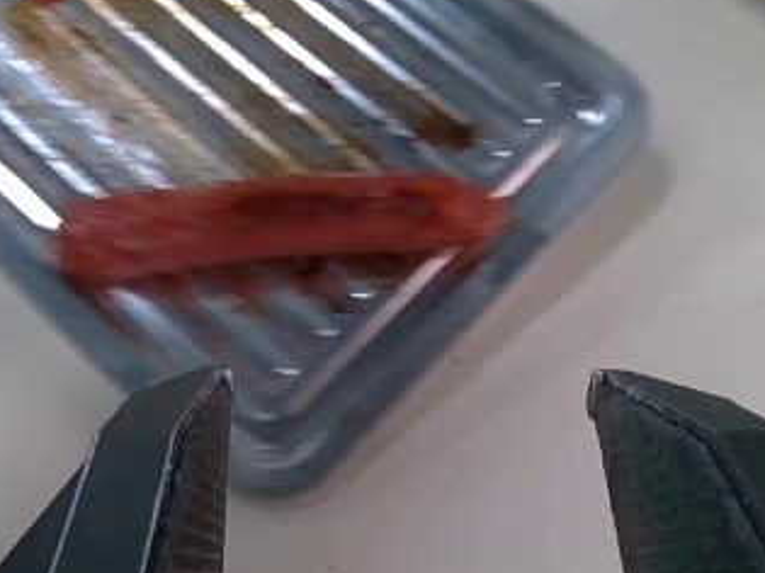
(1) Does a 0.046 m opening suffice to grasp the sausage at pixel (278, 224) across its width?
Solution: Yes
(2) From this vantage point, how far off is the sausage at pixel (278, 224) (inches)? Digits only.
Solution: 9.0
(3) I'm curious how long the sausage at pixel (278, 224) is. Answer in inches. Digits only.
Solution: 4.3
